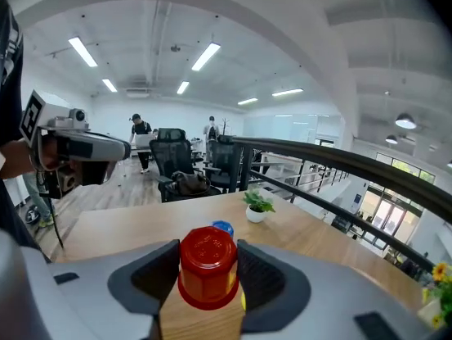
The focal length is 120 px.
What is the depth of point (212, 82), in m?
4.391
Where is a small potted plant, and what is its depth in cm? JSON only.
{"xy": [257, 207], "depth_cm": 35.9}
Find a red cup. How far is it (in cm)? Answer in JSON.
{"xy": [207, 282], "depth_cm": 7.9}
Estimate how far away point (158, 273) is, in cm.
6.6
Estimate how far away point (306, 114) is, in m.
3.648
